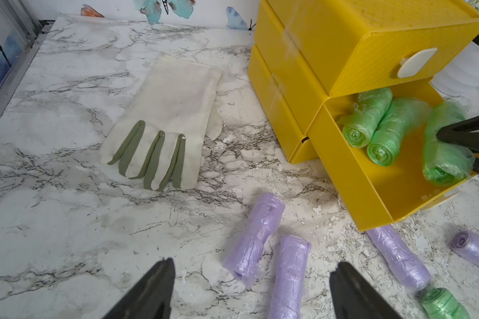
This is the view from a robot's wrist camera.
In the gripper's forward direction, the gap from the tips to the pulled-out drawer seen at (x=349, y=182) measures 15.0 cm.
To center on the pulled-out drawer seen at (x=349, y=182), the arm must translate right.
